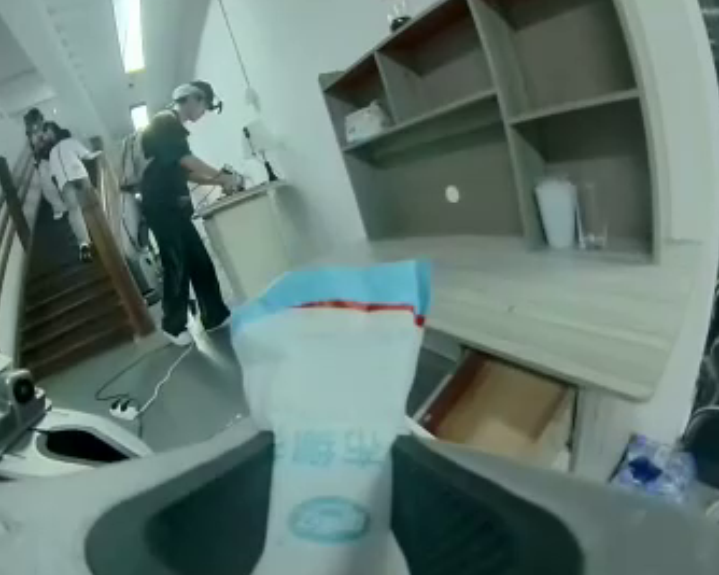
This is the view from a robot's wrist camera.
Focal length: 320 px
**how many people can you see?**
three people

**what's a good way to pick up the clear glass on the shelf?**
gently by its sides, keeping it upright

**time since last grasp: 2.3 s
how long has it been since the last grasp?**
it's been 2.3 s since the last grasp.

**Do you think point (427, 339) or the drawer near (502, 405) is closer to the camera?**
the drawer near (502, 405)

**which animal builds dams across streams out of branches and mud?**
a beaver

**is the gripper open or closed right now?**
it's closed around a white and blue packet.

